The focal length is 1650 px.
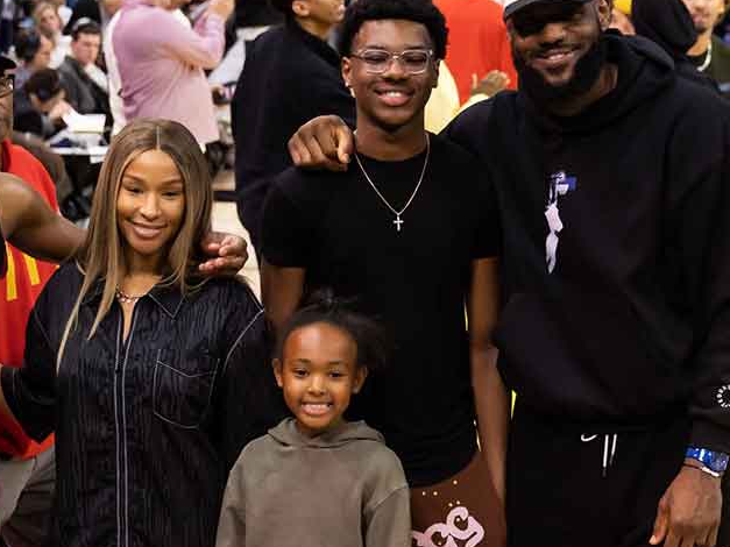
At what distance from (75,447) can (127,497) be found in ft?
0.45

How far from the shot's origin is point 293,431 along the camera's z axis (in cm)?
308

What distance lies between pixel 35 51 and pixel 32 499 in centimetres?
723

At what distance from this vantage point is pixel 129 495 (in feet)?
10.0

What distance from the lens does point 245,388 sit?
10.1ft

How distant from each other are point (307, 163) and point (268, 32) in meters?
2.82

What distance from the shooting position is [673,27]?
3.76 m

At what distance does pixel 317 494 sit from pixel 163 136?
74cm

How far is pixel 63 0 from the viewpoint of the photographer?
42.2ft

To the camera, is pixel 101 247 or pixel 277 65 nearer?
pixel 101 247

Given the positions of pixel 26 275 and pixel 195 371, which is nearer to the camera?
pixel 195 371

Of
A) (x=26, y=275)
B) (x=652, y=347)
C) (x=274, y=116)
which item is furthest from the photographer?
(x=274, y=116)

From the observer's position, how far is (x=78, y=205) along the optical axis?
974cm

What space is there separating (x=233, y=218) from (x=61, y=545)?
26.2ft

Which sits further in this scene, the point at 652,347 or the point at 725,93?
the point at 725,93

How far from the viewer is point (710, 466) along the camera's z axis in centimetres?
301

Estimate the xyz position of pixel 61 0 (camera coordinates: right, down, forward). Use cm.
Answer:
(-231, -208, 1246)

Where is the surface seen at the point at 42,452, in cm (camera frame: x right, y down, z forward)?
(-78, 43, 396)

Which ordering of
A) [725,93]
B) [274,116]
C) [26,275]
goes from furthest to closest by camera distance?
[725,93] > [274,116] > [26,275]

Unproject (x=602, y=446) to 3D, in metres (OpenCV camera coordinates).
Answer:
(0.44, 0.32, 3.09)

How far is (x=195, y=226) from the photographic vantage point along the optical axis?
10.2 feet

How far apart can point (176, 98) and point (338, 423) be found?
21.2 feet

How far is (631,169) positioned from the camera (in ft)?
9.95
